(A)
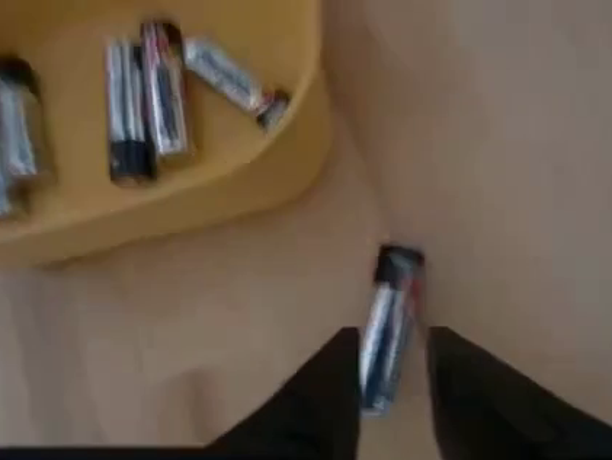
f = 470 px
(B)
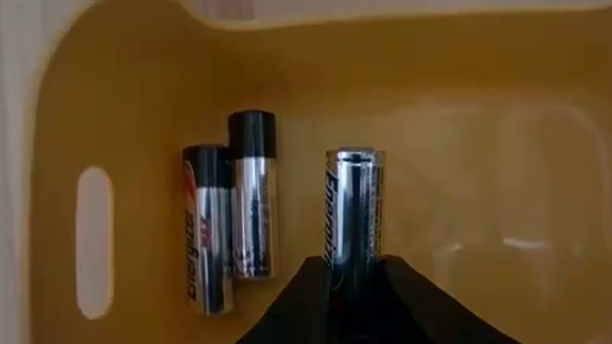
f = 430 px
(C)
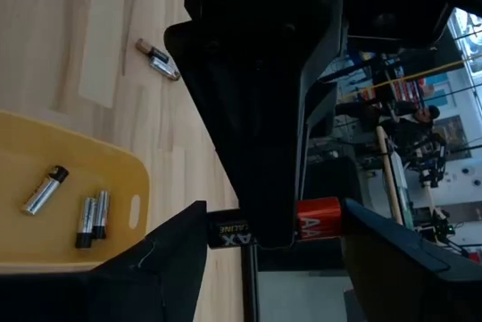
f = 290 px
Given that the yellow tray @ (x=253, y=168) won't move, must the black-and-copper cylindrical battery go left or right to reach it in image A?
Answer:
Right.
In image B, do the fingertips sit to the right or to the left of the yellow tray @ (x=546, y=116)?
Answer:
Left.
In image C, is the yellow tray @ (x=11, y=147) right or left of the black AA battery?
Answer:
Left.
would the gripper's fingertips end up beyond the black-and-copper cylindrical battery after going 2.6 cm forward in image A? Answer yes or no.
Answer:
No.
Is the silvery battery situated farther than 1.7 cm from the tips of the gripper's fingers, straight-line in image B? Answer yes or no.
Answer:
Yes.
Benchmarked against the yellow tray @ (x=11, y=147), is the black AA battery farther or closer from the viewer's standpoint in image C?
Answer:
Closer.
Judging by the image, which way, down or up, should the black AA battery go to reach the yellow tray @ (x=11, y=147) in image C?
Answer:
Up.
